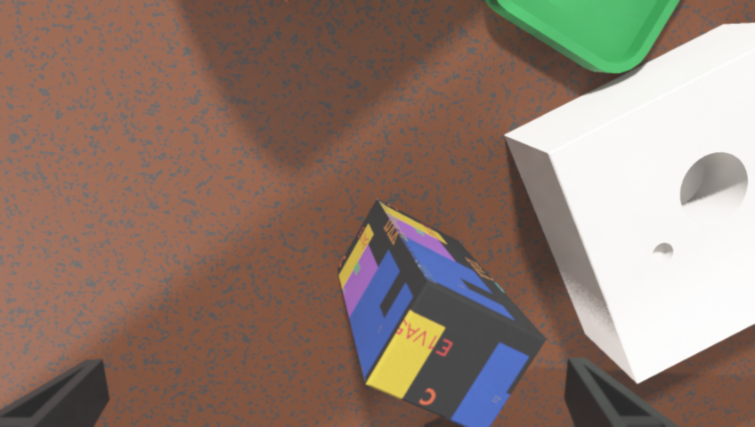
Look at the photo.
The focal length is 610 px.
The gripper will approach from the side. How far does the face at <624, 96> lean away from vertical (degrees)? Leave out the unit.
0
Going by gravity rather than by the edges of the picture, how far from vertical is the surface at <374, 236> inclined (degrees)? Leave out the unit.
0
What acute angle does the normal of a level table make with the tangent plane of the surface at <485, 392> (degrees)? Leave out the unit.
90
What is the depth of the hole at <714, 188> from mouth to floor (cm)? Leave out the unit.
2
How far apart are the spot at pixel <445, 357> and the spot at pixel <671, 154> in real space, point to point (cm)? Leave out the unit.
11
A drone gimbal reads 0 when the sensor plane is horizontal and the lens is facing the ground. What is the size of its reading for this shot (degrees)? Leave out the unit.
18
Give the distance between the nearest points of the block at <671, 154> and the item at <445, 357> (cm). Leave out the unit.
3
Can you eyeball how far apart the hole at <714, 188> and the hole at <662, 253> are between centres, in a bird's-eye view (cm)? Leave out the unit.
3
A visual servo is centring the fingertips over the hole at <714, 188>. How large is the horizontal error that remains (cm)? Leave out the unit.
14
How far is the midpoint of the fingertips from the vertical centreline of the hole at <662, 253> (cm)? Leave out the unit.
12
